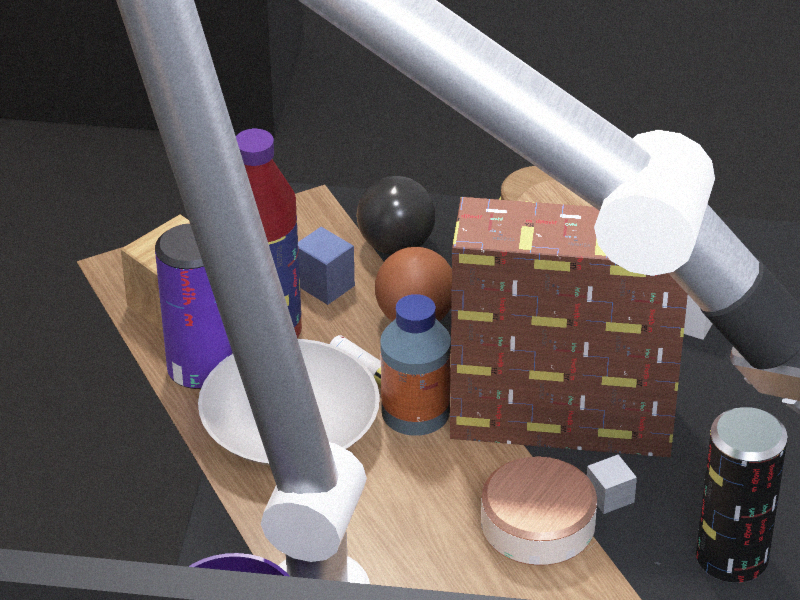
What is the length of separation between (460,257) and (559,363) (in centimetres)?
12.2

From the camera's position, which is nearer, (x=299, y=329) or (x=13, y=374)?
(x=299, y=329)

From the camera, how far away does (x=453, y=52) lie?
121.1 cm

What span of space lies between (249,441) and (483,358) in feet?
0.652

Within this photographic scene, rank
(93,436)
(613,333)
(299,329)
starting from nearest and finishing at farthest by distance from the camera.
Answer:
(613,333) < (299,329) < (93,436)

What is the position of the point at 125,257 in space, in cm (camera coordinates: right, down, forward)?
(-22.3, -3.5, 181.3)

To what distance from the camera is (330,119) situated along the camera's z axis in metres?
3.260

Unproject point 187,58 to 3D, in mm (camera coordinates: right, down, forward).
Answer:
(-122, -139, 1282)

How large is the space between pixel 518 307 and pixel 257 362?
28.3 centimetres

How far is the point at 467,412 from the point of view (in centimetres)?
171.1

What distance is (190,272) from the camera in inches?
66.59

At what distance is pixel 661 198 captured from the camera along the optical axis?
3.961 feet

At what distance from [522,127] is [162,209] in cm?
192.7

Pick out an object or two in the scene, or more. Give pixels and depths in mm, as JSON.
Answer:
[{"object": "box", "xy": [558, 334], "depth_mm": 1647}]

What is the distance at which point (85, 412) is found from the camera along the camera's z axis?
2801 mm

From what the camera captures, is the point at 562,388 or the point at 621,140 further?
the point at 562,388

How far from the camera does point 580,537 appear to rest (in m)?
1.626

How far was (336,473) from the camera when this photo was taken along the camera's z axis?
4.920ft
